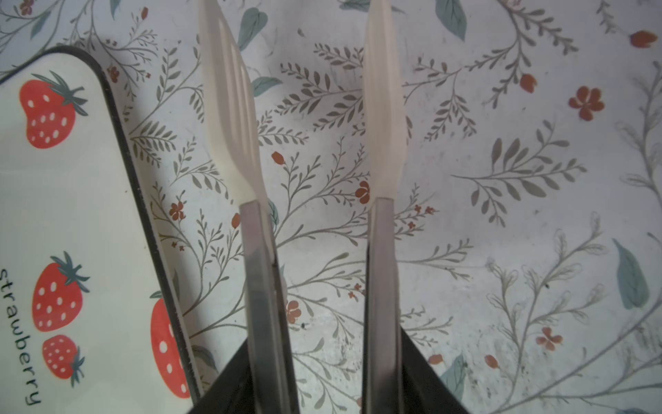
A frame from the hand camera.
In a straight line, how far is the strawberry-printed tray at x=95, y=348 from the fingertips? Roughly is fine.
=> Around 20 cm, I'd say.
